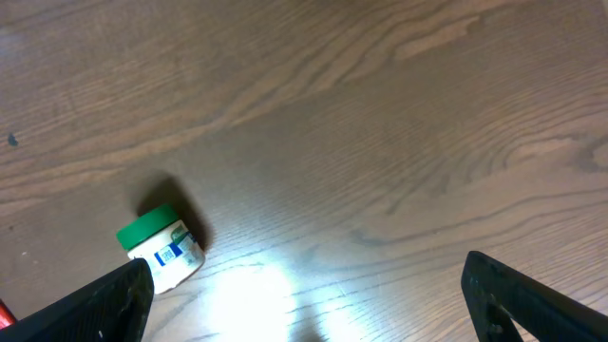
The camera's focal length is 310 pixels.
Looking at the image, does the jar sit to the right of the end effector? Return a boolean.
false

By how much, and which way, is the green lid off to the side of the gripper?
left 18.1 centimetres

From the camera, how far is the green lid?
approx. 32.5 centimetres

